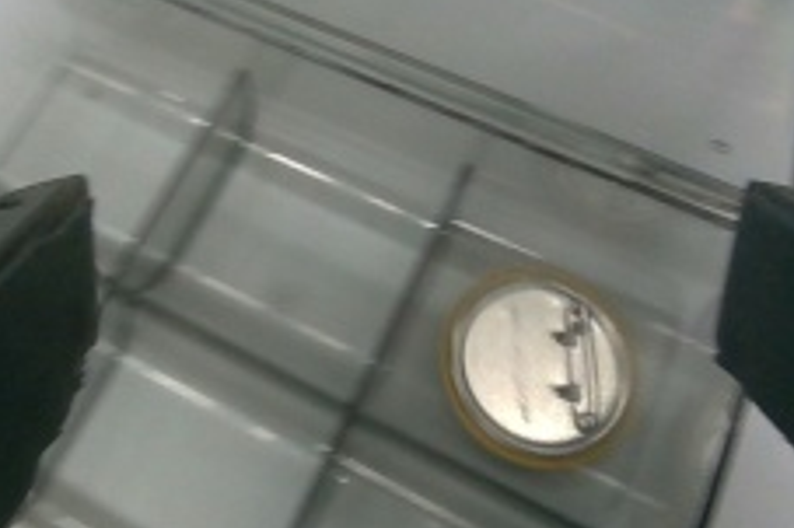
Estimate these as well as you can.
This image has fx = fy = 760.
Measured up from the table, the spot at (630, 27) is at 0.0 cm.
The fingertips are 7.8 cm off the table.
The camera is 18.6 cm above the table.
